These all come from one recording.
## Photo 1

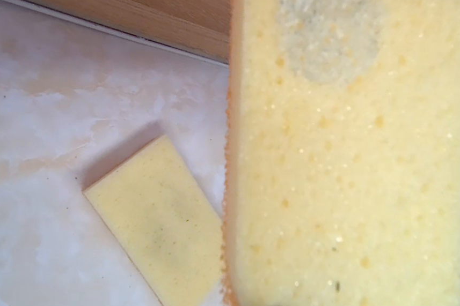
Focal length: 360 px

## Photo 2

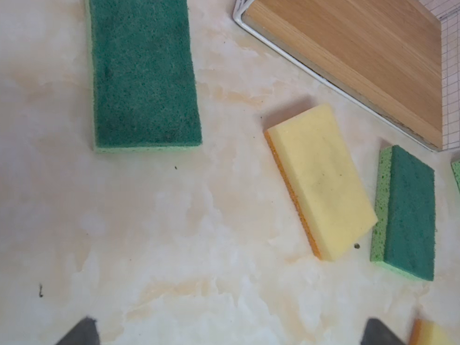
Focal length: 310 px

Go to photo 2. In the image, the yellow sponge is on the right.
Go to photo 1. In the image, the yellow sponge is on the left.
